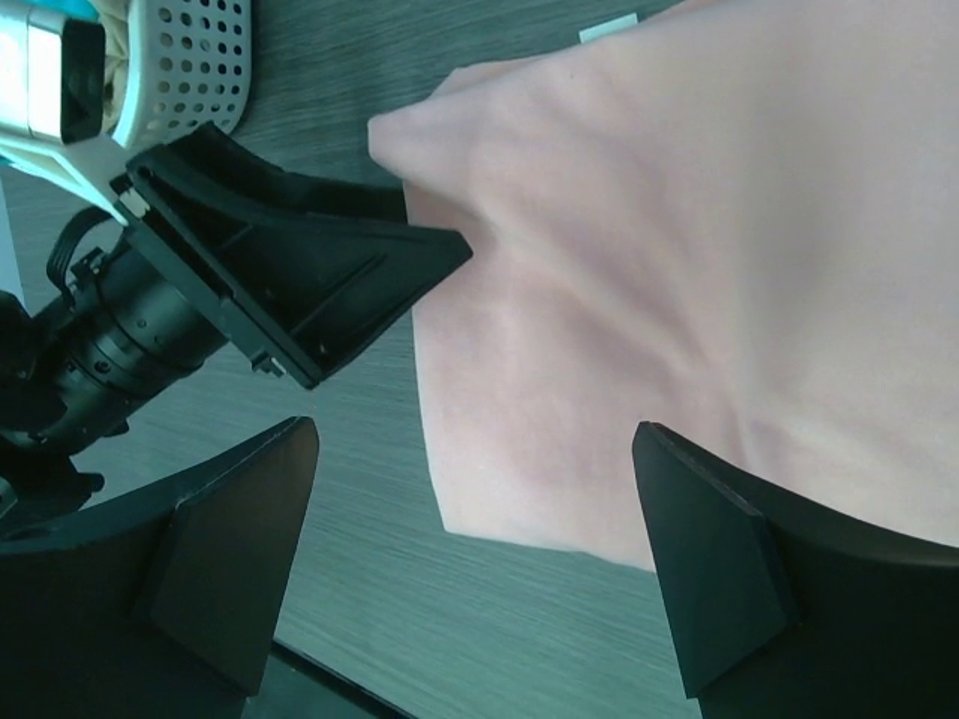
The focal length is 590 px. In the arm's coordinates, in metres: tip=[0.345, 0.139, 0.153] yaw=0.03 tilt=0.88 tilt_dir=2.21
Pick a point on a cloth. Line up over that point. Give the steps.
Cloth: pixel (705, 198)
Going straight down, the gripper lands at: (652, 351)
Gap right in the image ≈ 0.019 m
Gap up in the image ≈ 0.065 m
Image right, in the arm's axes = (cos(yaw), sin(yaw)) = (cos(0.03), sin(0.03)) = (1.000, 0.030)
Image up, in the arm's axes = (-sin(yaw), cos(yaw)) = (-0.030, 1.000)
Move = gap right × image right + gap up × image up = 0.019 × (1.000, 0.030) + 0.065 × (-0.030, 1.000) = (0.017, 0.066) m
New position = tip + move = (0.345, 0.139) + (0.017, 0.066) = (0.362, 0.205) m
Length of the move = √(0.017² + 0.066²) = 0.068 m
Lined up already (within 0.02 m)? 0.068 ≥ 0.02, so no
